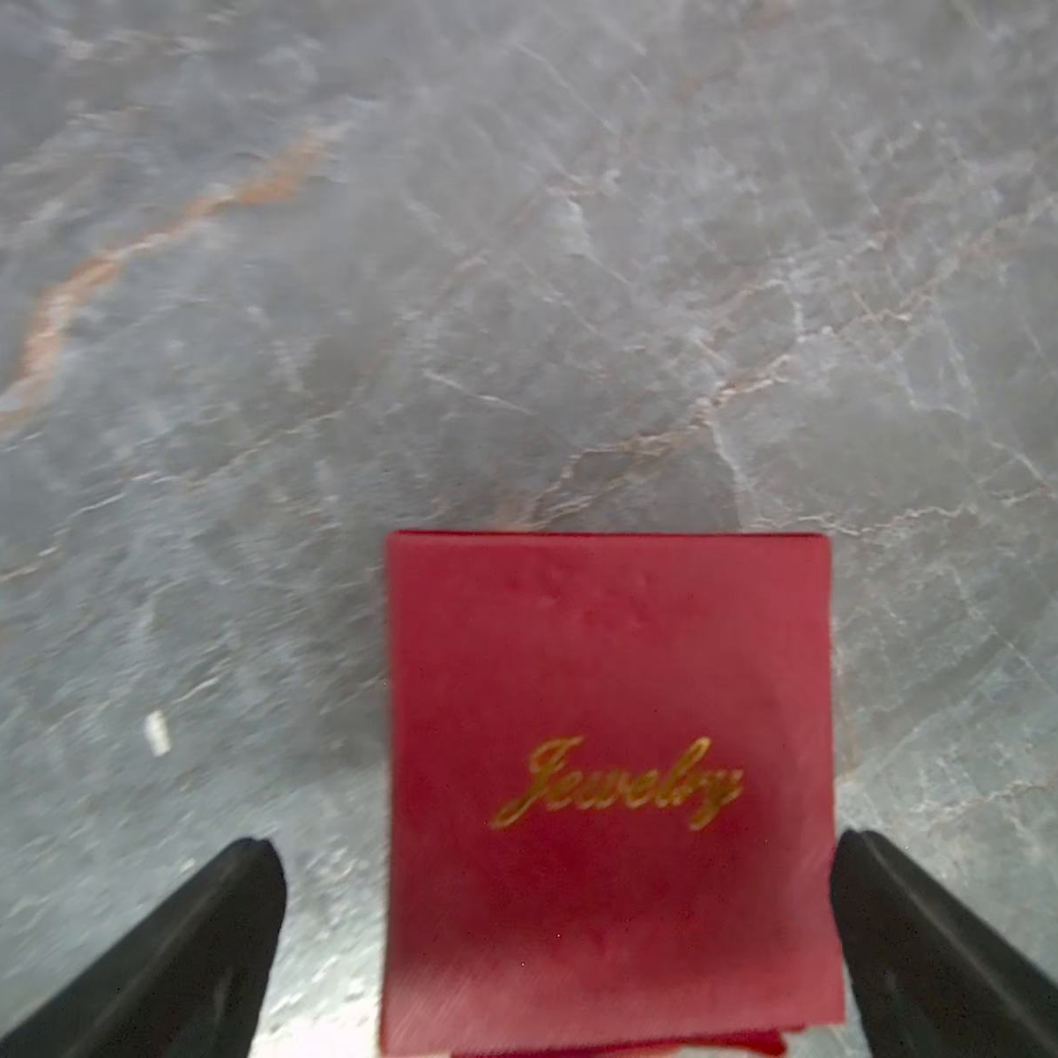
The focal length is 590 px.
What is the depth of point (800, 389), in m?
0.154
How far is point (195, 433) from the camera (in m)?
0.137
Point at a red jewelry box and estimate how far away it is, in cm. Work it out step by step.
Position in the image: (612, 674)
Opposite edges: (391, 794), (832, 794)
Span in pixels = 832 − 391 = 441 px
Physical span ≈ 8.5 cm
Depth = focal length × physical span ÷ span in pixels = 590 × 8.5 ÷ 441 = 11.4 cm
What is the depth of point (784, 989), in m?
0.112
